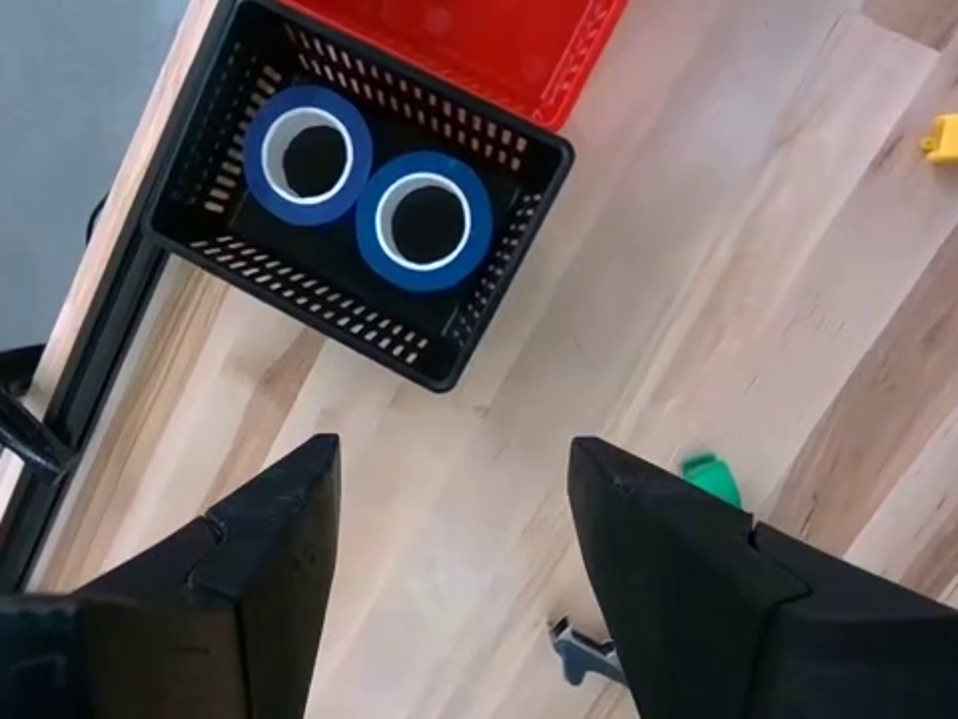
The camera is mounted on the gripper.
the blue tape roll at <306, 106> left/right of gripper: left
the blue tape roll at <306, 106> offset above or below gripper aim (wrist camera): 6.6 cm up
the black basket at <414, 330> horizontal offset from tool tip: 0.3 cm left
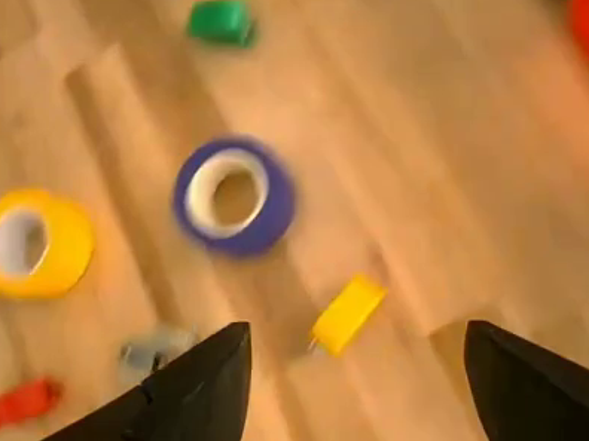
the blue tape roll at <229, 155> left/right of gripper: left
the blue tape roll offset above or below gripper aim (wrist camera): 1.6 cm up
